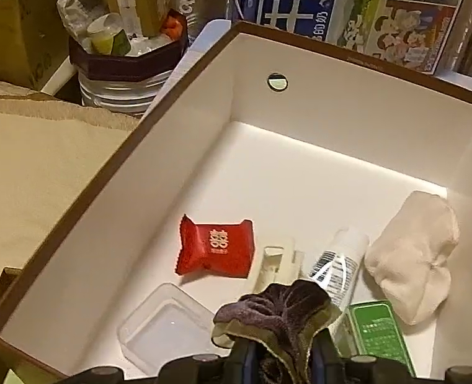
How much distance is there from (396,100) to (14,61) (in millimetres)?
943

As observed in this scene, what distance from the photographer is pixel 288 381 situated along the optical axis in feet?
0.387

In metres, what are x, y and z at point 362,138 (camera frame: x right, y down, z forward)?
(0.123, -0.054, 0.444)

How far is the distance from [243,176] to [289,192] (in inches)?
1.79

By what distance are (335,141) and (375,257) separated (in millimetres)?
157

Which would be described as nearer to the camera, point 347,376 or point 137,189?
point 347,376

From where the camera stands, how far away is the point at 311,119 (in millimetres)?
452

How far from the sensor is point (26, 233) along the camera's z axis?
0.714 metres

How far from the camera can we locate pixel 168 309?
331mm

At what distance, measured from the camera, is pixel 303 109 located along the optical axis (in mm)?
449

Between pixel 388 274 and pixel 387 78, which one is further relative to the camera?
pixel 387 78

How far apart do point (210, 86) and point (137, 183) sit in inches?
5.00

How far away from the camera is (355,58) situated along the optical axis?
39.0 cm

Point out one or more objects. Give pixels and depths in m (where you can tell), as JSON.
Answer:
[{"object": "full bin", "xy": [118, 36], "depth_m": 0.999}, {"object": "red candy packet", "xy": [212, 246], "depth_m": 0.343}, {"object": "clear plastic lid", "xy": [162, 331]}, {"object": "dark purple cloth", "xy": [276, 321], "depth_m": 0.134}, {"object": "white rolled sock", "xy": [415, 254], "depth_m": 0.314}, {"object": "white tube", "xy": [336, 262], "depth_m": 0.344}]

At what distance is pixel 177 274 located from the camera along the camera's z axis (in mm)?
336

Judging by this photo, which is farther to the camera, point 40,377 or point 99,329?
point 99,329

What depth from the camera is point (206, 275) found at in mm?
354

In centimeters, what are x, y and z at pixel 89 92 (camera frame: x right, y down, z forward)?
(-36.9, -25.1, 110.6)
